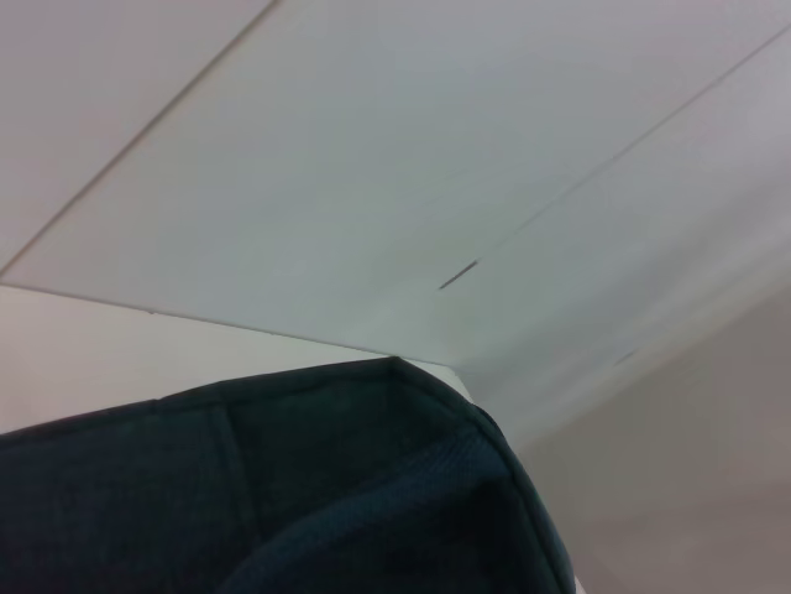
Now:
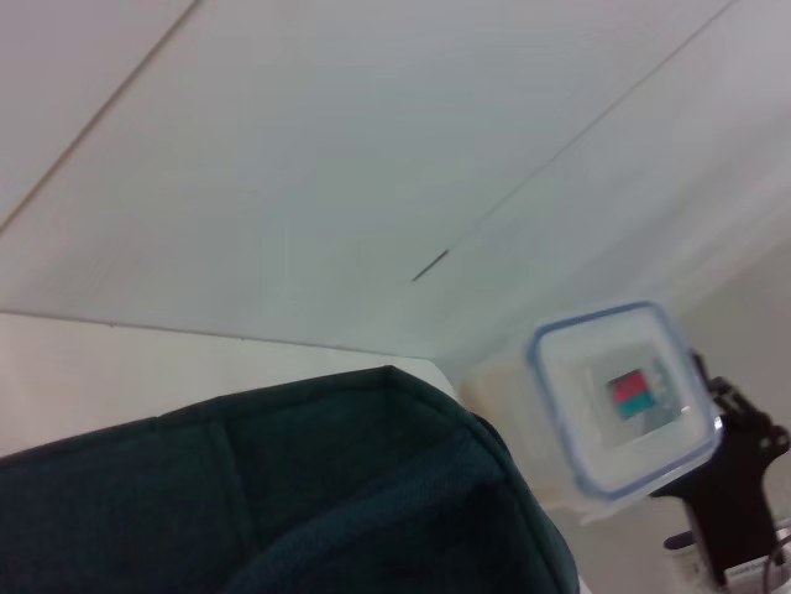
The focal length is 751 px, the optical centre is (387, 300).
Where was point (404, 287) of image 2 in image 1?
[428, 293]
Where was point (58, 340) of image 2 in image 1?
[96, 323]
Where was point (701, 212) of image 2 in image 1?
[727, 238]
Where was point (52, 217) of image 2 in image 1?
[101, 204]
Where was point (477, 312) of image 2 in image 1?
[497, 322]
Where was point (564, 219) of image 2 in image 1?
[590, 236]
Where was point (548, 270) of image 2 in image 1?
[570, 285]
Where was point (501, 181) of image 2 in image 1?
[531, 195]
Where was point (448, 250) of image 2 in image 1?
[473, 260]
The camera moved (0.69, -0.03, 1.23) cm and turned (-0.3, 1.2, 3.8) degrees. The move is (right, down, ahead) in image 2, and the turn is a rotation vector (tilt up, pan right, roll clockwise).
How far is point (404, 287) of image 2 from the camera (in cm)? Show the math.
In image 1: (428, 293)
Lens distortion: small
Corrected for the turn = (428, 293) rotated by (0.3, -1.2, -3.8) degrees = (412, 287)
Shift in x = 412 - 404 = 8 px, too small to triangulate
Depth ≈ 68.2 cm
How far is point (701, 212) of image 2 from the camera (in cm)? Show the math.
In image 1: (727, 238)
Lens distortion: small
Corrected for the turn = (727, 238) rotated by (0.3, -1.2, -3.8) degrees = (703, 213)
Shift in x = 703 - 701 = 2 px, too small to triangulate
Depth ≈ 98.4 cm
